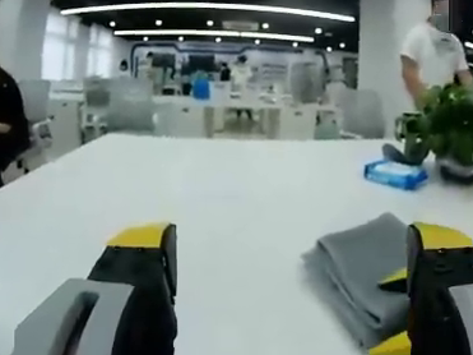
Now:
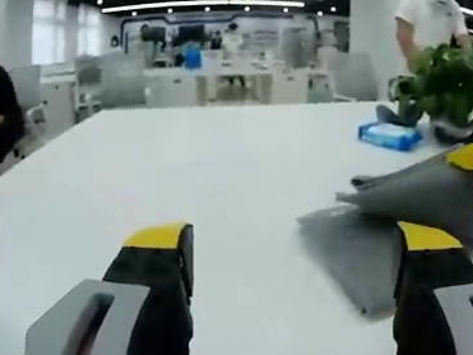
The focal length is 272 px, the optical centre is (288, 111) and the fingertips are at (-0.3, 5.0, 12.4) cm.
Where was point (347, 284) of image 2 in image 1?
[346, 317]
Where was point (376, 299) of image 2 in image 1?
[375, 327]
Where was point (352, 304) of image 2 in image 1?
[351, 337]
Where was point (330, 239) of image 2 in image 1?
[333, 274]
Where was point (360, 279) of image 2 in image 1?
[360, 308]
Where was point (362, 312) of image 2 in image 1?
[360, 344]
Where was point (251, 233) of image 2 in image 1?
[254, 265]
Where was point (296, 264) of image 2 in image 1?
[298, 298]
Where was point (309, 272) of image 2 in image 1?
[310, 306]
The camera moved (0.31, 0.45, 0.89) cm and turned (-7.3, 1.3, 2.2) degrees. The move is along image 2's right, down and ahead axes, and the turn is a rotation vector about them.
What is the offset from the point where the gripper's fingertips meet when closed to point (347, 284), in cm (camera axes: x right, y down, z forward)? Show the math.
Same point in image 1: (346, 317)
Lens distortion: too large to triangulate
Estimated depth ≈ 24.9 cm
Right of the camera ≈ 6.4 cm
Down from the camera ≈ 18.9 cm
From the fingertips = (right, down, depth) − fingertips = (6.4, 18.9, 24.9) − (-0.3, 5.0, 12.4) = (6.7, 13.9, 12.5) cm
Is that point where the fingertips would close? no
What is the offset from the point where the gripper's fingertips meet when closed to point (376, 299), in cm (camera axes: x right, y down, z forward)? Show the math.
Same point in image 1: (375, 327)
Lens distortion: too large to triangulate
Estimated depth ≈ 22.2 cm
Right of the camera ≈ 9.2 cm
Down from the camera ≈ 19.5 cm
From the fingertips = (right, down, depth) − fingertips = (9.2, 19.5, 22.2) − (-0.3, 5.0, 12.4) = (9.5, 14.5, 9.8) cm
Is that point where the fingertips would close? no
